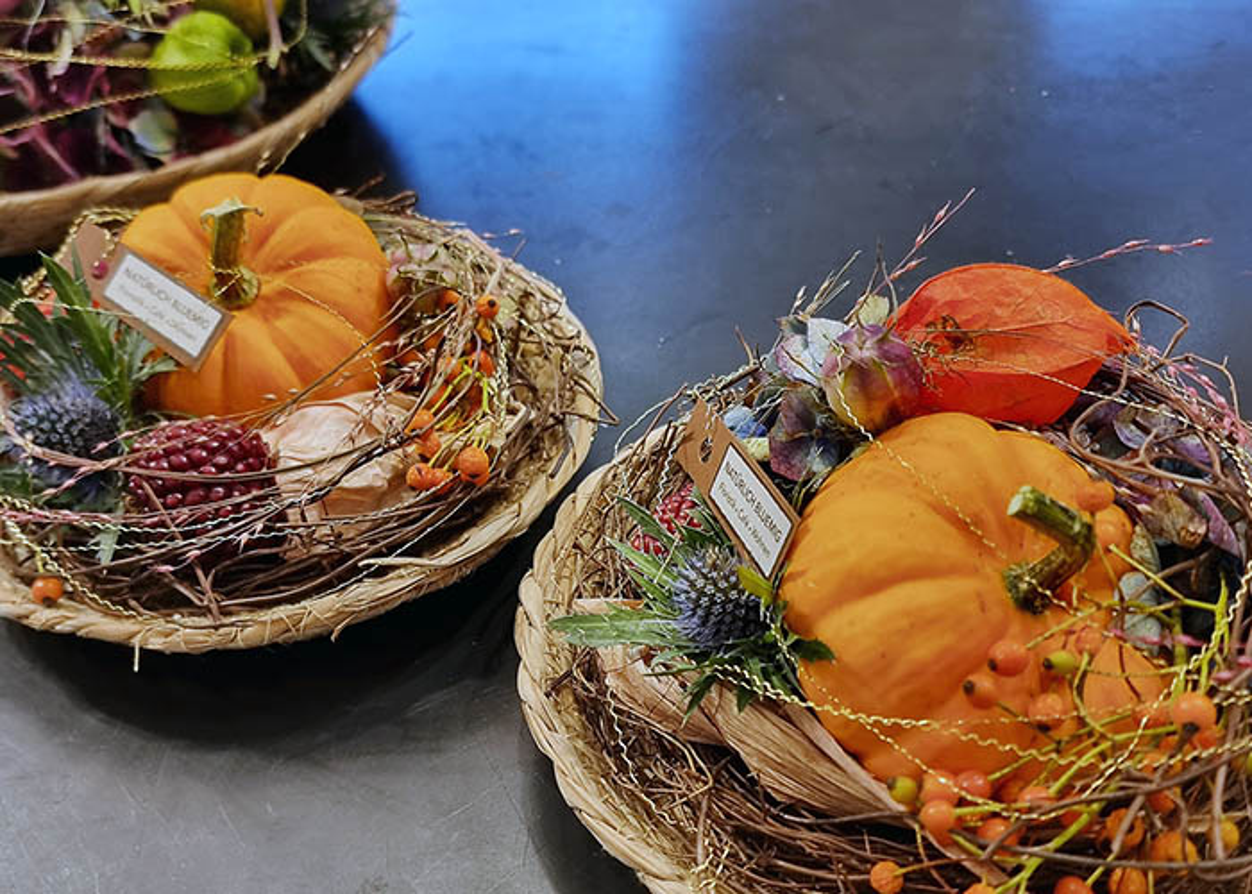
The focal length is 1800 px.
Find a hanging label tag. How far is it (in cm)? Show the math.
Pixel: (737, 490)
Opposite edges: (691, 413), (780, 565)
Apparent size = sqrt((780 - 691)**2 + (565 - 413)**2) = 176 px
True size ~ 5.1 cm
Distance = focal length * true size / apparent size = 1800 * 5.1 / 176 = 52.2 cm
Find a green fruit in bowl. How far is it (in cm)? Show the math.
Pixel: (204, 65)
Opposite edges: (152, 50), (260, 81)
Apparent size = sqrt((260 - 152)**2 + (81 - 50)**2) = 112 px
True size ~ 5.0 cm
Distance = focal length * true size / apparent size = 1800 * 5.0 / 112 = 80.4 cm
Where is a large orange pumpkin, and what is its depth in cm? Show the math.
Pixel: (945, 596)
Opposite edges: (938, 767), (955, 413)
Apparent size = sqrt((955 - 938)**2 + (767 - 413)**2) = 354 px
True size ~ 9.8 cm
Distance = focal length * true size / apparent size = 1800 * 9.8 / 354 = 49.8 cm
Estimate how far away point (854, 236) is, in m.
0.828
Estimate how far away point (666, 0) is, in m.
1.048
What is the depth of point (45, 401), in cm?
62.0
